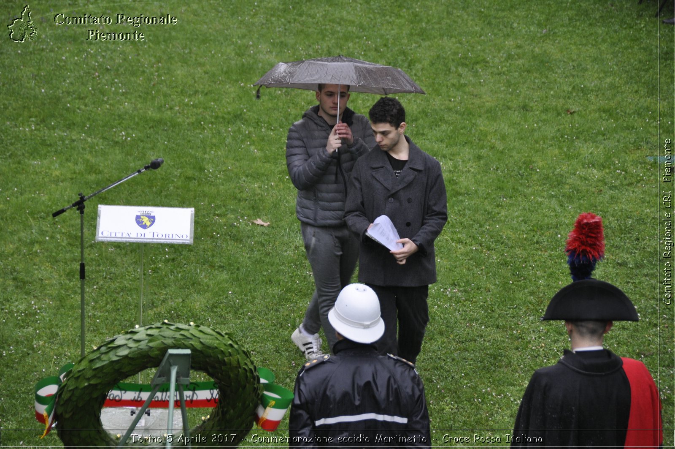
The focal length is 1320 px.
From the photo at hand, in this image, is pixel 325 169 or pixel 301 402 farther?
pixel 325 169

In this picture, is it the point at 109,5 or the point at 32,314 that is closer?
the point at 32,314

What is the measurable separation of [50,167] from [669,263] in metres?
8.29

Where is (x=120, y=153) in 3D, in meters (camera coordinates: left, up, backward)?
(3.06, 1.00, -18.62)

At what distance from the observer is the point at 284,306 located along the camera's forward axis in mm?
13812

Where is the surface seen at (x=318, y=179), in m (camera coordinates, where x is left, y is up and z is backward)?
(0.16, 0.36, -10.66)

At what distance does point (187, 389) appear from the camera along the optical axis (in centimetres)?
830

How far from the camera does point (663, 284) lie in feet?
48.3

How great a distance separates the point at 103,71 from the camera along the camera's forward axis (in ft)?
73.4

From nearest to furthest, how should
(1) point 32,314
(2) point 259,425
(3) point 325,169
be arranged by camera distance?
(2) point 259,425
(3) point 325,169
(1) point 32,314

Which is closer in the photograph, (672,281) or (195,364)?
(195,364)

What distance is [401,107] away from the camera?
962cm

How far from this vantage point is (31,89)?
21281mm

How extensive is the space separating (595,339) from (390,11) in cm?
2090

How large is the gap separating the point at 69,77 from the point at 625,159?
9178 mm

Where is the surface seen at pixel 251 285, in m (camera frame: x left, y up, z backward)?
(0.93, -0.66, -14.31)

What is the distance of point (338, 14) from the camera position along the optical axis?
88.1ft

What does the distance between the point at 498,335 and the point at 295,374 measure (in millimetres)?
2363

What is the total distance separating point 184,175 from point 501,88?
7.03m

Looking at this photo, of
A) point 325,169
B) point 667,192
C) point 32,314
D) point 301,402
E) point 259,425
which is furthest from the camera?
point 667,192

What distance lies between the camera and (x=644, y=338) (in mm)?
13062

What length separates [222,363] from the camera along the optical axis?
298 inches

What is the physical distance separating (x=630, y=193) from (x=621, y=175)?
2.32ft
